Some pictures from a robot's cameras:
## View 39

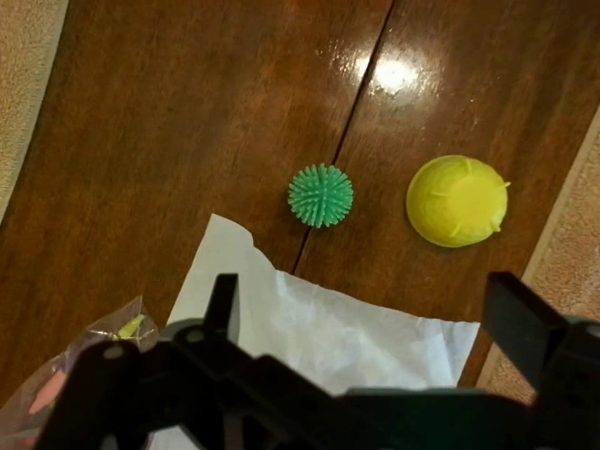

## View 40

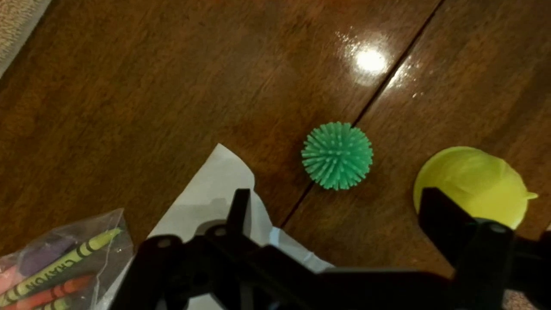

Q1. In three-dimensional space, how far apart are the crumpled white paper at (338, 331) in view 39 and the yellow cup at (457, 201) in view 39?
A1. ~10.1 cm

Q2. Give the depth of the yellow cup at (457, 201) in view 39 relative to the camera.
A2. ~26.2 cm

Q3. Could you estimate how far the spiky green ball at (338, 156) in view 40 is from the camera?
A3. ~16.2 cm

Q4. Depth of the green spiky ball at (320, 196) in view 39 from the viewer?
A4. ~26.3 cm

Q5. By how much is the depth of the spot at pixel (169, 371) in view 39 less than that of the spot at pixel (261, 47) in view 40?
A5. 8.0 cm

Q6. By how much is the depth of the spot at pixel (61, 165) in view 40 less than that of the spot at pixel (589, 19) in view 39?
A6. 10.1 cm

